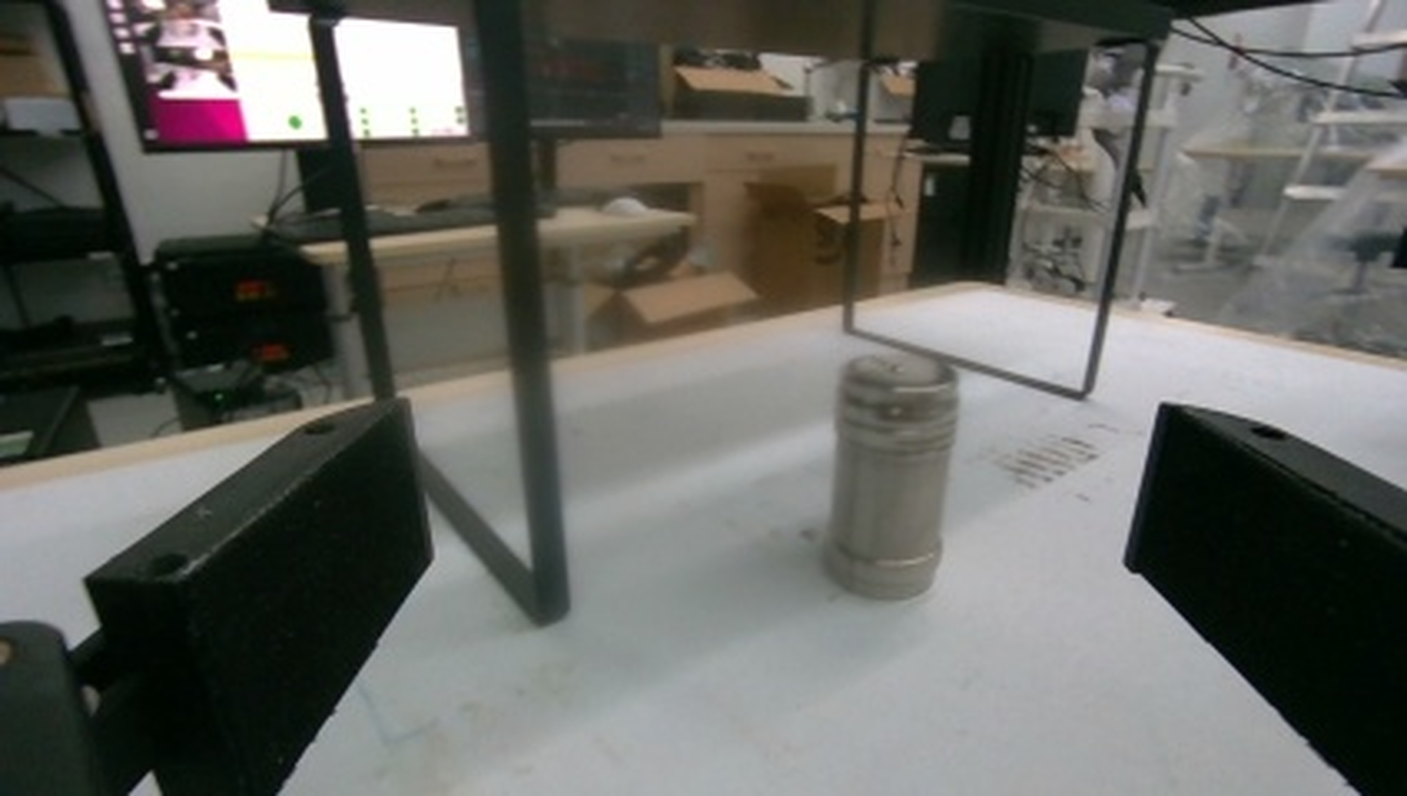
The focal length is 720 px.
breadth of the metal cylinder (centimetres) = 3.6
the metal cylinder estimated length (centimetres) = 8.5
